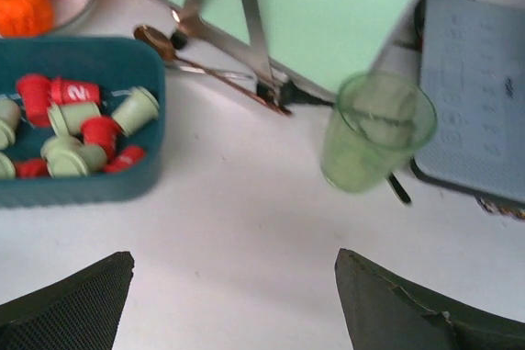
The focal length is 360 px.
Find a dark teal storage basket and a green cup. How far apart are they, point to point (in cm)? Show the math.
Dark teal storage basket: pixel (57, 190), depth ~ 29.4 cm
Green cup: pixel (376, 129), depth ~ 34.2 cm
Difference in the image plane ~ 28.7 cm
Depth difference = 34.2 - 29.4 = 4.8 cm
Distance = sqrt(difference in the image plane**2 + depth difference**2) = sqrt(28.7**2 + 4.8**2) = 29.1 cm
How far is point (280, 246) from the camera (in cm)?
33.0
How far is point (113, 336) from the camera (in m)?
0.131
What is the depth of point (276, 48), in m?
0.358
